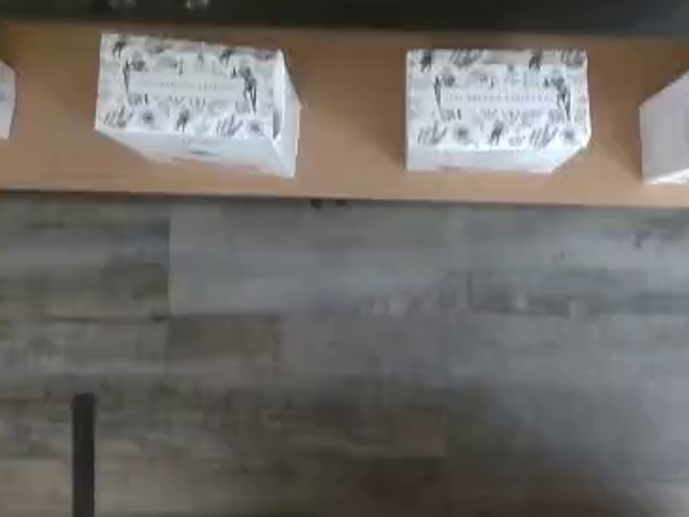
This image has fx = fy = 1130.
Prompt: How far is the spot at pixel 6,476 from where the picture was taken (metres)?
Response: Roughly 1.018 m from the viewpoint.

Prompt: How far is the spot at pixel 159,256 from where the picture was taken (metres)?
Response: Roughly 1.020 m from the viewpoint.

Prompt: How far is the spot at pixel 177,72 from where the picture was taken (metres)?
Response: Roughly 0.766 m from the viewpoint.

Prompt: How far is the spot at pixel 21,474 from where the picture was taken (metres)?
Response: Roughly 1.018 m from the viewpoint.

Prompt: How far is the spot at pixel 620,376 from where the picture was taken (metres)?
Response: Roughly 0.991 m from the viewpoint.

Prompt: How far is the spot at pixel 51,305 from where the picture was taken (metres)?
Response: Roughly 1.023 m from the viewpoint.

